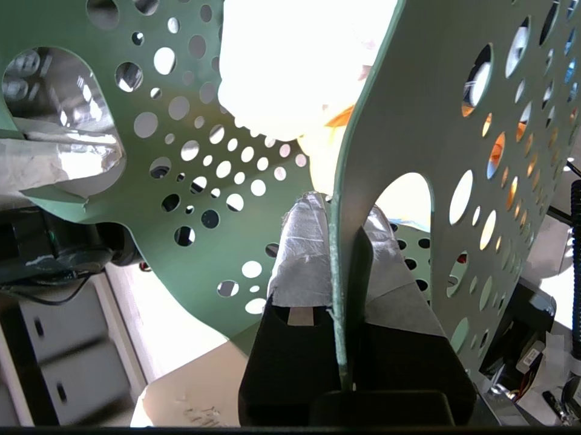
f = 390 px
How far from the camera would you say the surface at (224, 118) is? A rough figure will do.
~0.28 meters.
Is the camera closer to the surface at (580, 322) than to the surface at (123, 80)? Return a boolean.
False
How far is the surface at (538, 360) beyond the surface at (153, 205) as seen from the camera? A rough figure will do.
~0.24 meters.
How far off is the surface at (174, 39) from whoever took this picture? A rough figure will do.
~0.24 meters.
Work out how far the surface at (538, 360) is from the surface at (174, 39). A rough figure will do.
~0.55 meters.
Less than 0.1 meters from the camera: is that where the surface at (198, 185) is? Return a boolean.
False
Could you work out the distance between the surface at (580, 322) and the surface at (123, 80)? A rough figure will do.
~0.51 meters.
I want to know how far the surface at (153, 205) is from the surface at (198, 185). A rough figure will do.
~0.03 meters.
